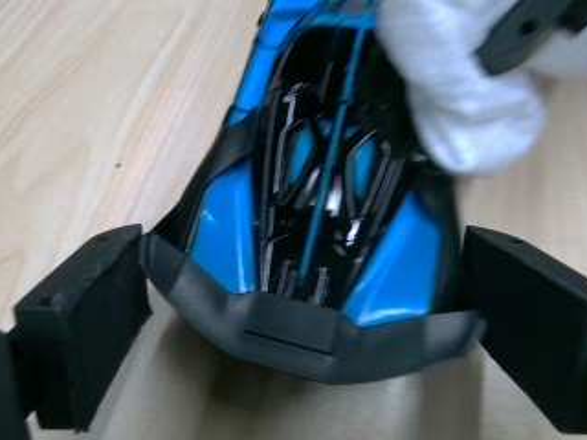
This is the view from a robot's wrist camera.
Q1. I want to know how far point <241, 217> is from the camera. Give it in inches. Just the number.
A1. 3.1

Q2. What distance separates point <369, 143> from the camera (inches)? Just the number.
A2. 3.4

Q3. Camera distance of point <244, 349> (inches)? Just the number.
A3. 2.6

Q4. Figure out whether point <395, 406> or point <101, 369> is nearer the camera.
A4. point <101, 369>

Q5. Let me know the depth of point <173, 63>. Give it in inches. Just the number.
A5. 5.9

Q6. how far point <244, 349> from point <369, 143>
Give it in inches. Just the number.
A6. 1.9

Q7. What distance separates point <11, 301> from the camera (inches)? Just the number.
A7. 4.3

